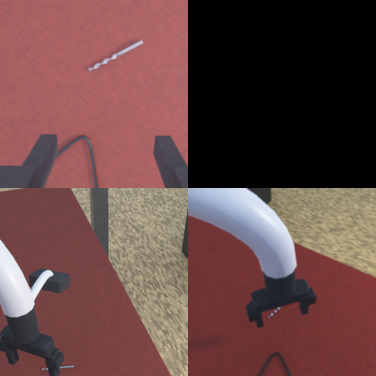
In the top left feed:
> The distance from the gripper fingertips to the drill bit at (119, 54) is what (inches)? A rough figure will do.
roughly 4 in
